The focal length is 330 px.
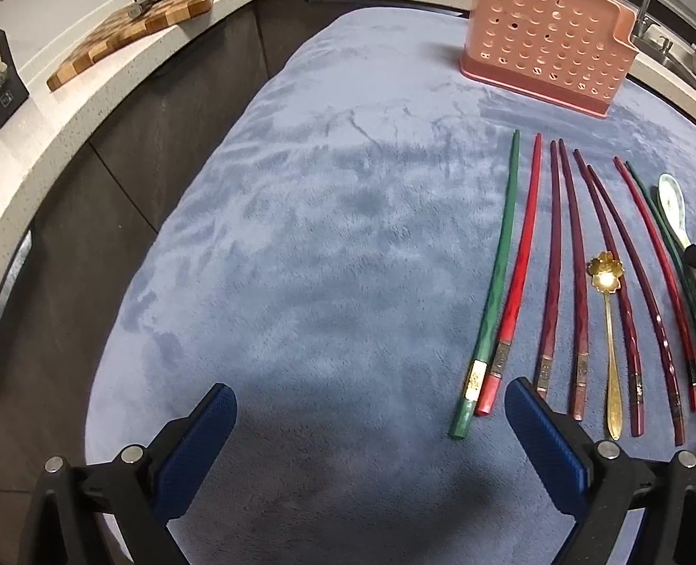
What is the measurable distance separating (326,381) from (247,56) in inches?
25.38

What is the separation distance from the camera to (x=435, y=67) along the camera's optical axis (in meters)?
0.285

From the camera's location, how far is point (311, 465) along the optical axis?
0.136 m

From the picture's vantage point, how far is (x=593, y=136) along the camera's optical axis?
238 millimetres

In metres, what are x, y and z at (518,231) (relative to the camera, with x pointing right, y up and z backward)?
(0.107, 0.032, -0.186)

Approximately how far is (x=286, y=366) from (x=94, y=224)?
0.353 m

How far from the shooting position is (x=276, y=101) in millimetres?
265

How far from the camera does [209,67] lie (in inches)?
16.91

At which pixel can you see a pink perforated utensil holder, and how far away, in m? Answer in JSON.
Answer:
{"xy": [546, 32], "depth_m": 0.197}

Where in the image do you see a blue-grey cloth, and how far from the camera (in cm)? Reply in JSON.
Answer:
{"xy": [313, 233], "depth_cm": 18.7}

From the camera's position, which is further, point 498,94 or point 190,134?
point 190,134

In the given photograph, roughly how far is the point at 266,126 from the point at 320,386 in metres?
0.210

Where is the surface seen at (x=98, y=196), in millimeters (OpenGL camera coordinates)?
(-313, 106, -313)

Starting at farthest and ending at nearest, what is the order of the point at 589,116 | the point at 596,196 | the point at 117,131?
1. the point at 117,131
2. the point at 589,116
3. the point at 596,196

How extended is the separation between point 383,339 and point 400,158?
0.129 m

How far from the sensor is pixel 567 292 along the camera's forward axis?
167 millimetres

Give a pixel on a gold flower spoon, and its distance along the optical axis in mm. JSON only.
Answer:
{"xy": [607, 324], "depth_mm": 156}

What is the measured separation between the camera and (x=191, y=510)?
125 mm

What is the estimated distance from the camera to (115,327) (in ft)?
0.572

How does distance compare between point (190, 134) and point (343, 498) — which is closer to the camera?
point (343, 498)

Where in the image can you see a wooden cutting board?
(136,19)
